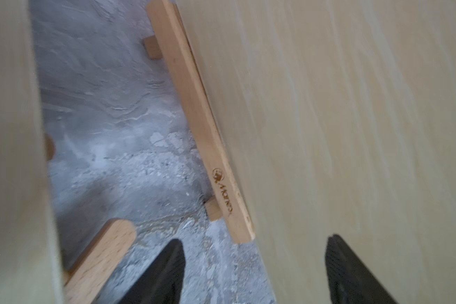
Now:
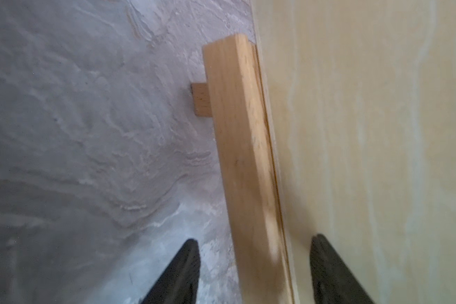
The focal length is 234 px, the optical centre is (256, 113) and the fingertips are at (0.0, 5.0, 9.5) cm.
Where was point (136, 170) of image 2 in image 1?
[116, 89]
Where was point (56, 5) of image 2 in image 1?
[52, 6]
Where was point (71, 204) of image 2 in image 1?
[84, 103]
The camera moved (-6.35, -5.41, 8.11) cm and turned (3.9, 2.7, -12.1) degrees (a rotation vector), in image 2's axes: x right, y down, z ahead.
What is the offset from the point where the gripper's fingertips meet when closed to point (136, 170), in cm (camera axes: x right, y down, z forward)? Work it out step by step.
Same point in image 1: (116, 89)
Lens distortion: small
With the camera's turn undone = (116, 89) rotated by (-3.9, -2.7, 12.1) degrees = (109, 74)
Parallax in y = 74 − 170 = -96 px
Pixels from centre = 74 − 113 = -39 px
Depth = (focal length × move down − pixels from centre × move ahead) / parallax = (234 × (-5.41) − (-39) × 8.11) / (-96) = (-1265.94 − (-316.29)) / (-96) = -949.65 / (-96) = 9.9 cm
Right of the camera = (x − centre x) × depth / focal length = (136 − 256) × 9.9 / 234 = -5.1 cm
Down from the camera = (y − centre y) × depth / focal length = (170 − 113) × 9.9 / 234 = 2.4 cm
Offset = (right, down, depth) − fingertips = (-5.1, 2.4, 9.9) − (0.0, 5.0, 9.5) = (-5.1, -2.6, 0.4) cm
Would closing now pinch that exact spot? no
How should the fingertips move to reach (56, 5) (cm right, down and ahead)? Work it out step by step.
Same point in image 1: (52, 6)
Lens distortion: small, but non-square pixels can throw off triangulation
Depth ≈ 9.0 cm
Right of the camera ≈ -7.7 cm
Down from the camera ≈ -3.9 cm
Offset = (right, down, depth) − fingertips = (-7.7, -3.9, 9.0) − (0.0, 5.0, 9.5) = (-7.7, -8.9, -0.5) cm
Would closing now pinch that exact spot? no
